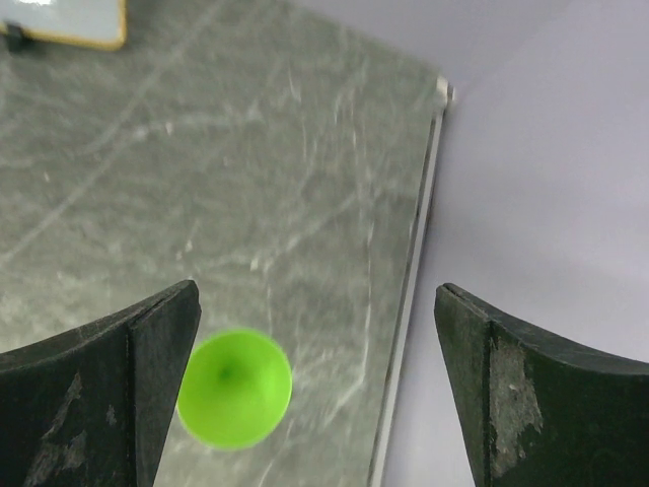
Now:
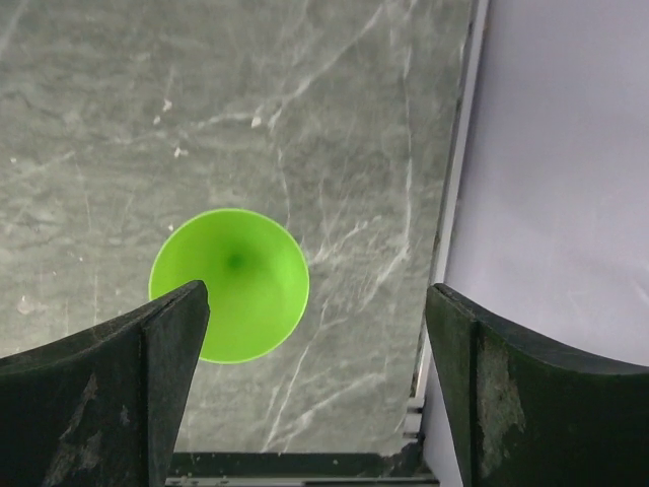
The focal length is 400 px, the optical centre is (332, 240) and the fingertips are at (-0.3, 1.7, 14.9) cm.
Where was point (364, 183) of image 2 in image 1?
[332, 320]
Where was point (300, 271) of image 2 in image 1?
[285, 380]
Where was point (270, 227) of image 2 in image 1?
[259, 344]
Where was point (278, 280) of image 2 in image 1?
[261, 389]
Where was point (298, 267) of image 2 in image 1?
[284, 378]
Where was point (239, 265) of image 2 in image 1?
[228, 376]
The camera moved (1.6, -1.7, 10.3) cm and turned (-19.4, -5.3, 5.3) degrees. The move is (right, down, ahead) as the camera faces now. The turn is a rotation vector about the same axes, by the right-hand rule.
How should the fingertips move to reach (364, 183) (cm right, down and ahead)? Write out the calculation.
Match in image 1: (332, 320)
Lens distortion: small
Corrected for the turn = (332, 320) rotated by (19.4, 5.3, -5.3) degrees = (370, 181)
Disparity in x = 370 − 364 = 6 px, too small to triangulate
Estimated depth ≈ 39.3 cm
Right of the camera = (x − centre x) × depth ÷ focal length = (364 − 332) × 39.3 ÷ 400 = 3.1 cm
Down from the camera = (y − centre y) × depth ÷ focal length = (183 − 240) × 39.3 ÷ 400 = -5.6 cm
Offset = (right, down, depth) − fingertips = (3.1, -5.6, 39.3) − (-0.3, 1.7, 14.9) = (3.4, -7.3, 24.4) cm
Would the fingertips close on that exact spot? no
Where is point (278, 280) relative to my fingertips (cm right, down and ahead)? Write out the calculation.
Match in image 1: (261, 389)
Lens distortion: small
Corrected for the turn = (261, 389) rotated by (19.4, 5.3, -5.3) degrees = (309, 250)
Disparity in x = 309 − 278 = 31 px
Pixels from centre = 309 − 332 = -23 px
Depth = (focal length × move right − pixels from centre × move ahead) ÷ disparity = (400 × 1.6 − (-23) × 10.3) ÷ 31 = (640 − (-236.9)) ÷ 31 = 876.9 ÷ 31 = 28.3 cm
Right of the camera = (x − centre x) × depth ÷ focal length = (278 − 332) × 28.3 ÷ 400 = -3.8 cm
Down from the camera = (y − centre y) × depth ÷ focal length = (280 − 240) × 28.3 ÷ 400 = 2.8 cm
Offset = (right, down, depth) − fingertips = (-3.8, 2.8, 28.3) − (-0.3, 1.7, 14.9) = (-3.5, 1.1, 13.4) cm
Would the fingertips close on that exact spot? no
